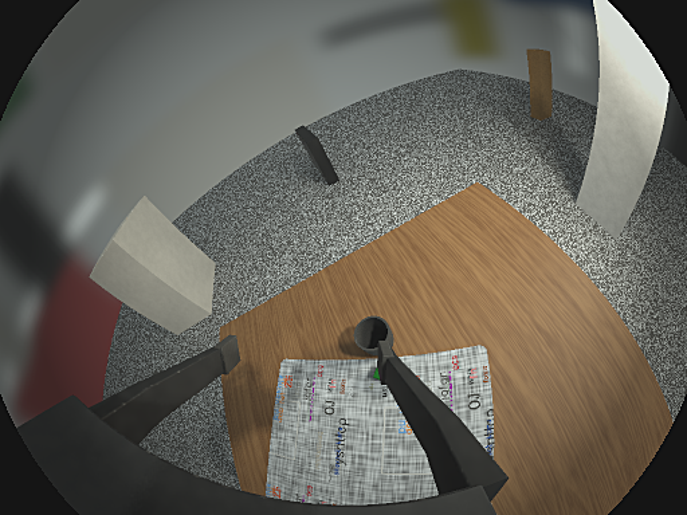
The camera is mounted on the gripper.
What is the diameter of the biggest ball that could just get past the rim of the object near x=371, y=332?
About 5.6cm.
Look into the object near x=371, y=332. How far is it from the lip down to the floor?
About 7.4cm.
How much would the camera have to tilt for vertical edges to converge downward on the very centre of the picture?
About 44°.
